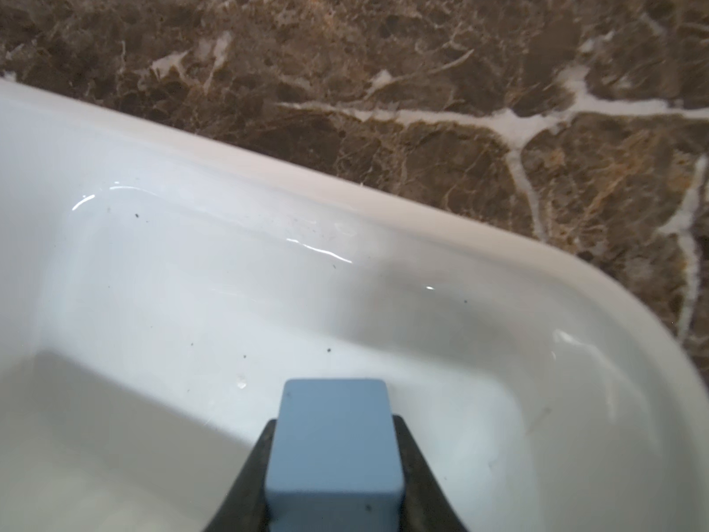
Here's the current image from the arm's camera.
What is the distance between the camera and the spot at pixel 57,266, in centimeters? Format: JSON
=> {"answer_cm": 14}
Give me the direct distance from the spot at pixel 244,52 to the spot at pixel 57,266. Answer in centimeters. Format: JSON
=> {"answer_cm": 13}
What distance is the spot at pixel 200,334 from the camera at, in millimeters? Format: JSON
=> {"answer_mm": 135}
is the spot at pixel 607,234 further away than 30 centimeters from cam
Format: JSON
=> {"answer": false}
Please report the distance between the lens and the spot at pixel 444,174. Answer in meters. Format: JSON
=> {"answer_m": 0.13}
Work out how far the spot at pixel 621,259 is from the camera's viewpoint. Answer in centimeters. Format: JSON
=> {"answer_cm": 12}
